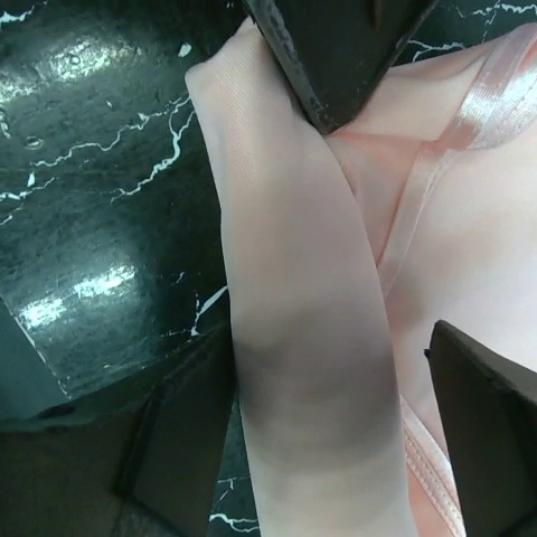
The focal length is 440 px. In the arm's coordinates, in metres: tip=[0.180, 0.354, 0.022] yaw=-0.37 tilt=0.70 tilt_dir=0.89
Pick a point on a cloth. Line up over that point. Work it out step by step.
Cloth: pixel (501, 196)
Where the gripper would land: (330, 330)
Error right in the image: about 0.070 m
Error up in the image: about 0.043 m
Image right, in the arm's axes = (cos(yaw), sin(yaw)) = (cos(-0.37), sin(-0.37)) = (0.932, -0.362)
Image up, in the arm's axes = (-sin(yaw), cos(yaw)) = (0.362, 0.932)
Move = error right * image right + error up * image up = 0.070 * (0.932, -0.362) + 0.043 * (0.362, 0.932) = (0.081, 0.015) m
New position = tip + move = (0.180, 0.354) + (0.081, 0.015) = (0.261, 0.369) m
Length of the move = sqrt(0.081^2 + 0.015^2) = 0.082 m
Lined up before moving (within 0.02 m)? 0.082 >= 0.02, so no
